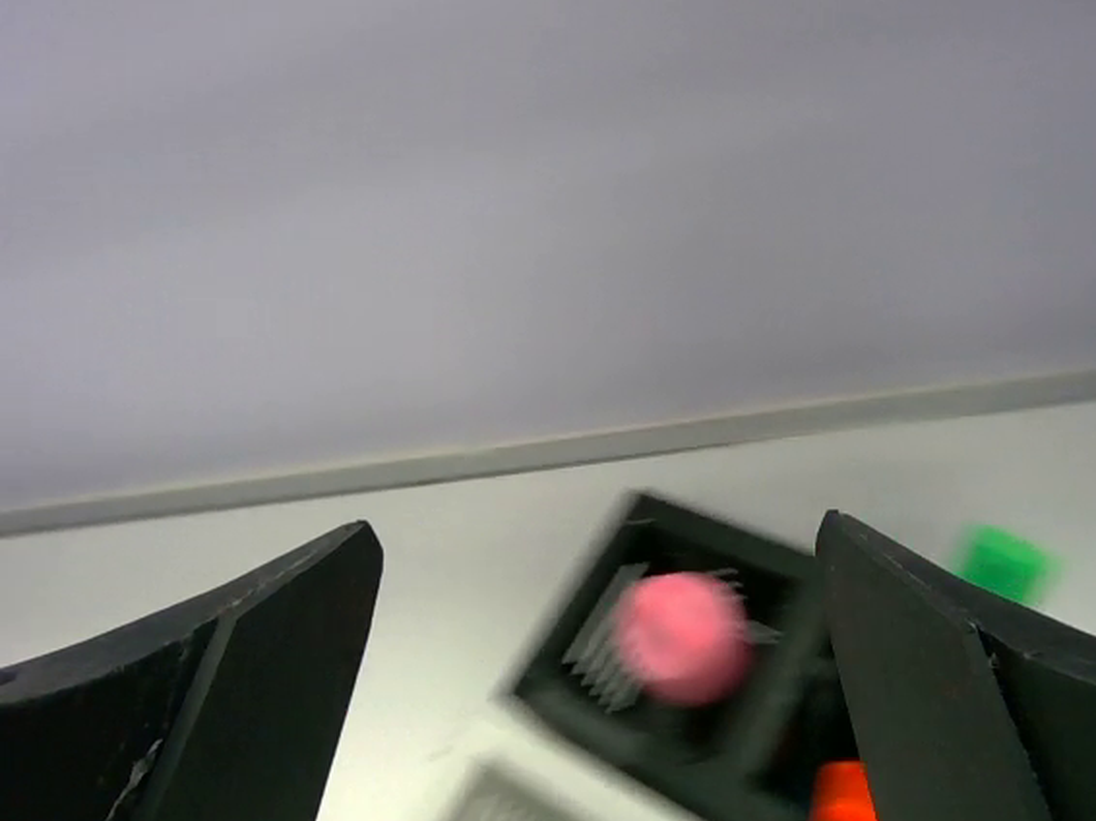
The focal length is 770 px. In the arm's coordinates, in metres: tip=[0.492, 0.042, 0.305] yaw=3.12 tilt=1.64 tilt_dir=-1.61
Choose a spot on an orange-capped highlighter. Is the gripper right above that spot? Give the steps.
Orange-capped highlighter: at (845, 814)
Spot straight below the gripper: (730, 797)
Gap right in the picture ~ 0.035 m
Gap up in the picture ~ -0.008 m
Picture right, in the arm's axes = (cos(yaw), sin(yaw)) = (cos(3.12), sin(3.12)) = (-1.000, 0.022)
Picture up, in the arm's axes = (-sin(yaw), cos(yaw)) = (-0.022, -1.000)
Move = gap right * picture right + gap up * picture up = 0.035 * (-1.000, 0.022) + (-0.008) * (-0.022, -1.000) = (-0.035, 0.009) m
New position = tip + move = (0.492, 0.042) + (-0.035, 0.009) = (0.457, 0.051) m
Distance to move = sqrt((-0.035)**2 + 0.009**2) = 0.036 m
Lined up (within 0.02 m)? 0.036 >= 0.02, so no
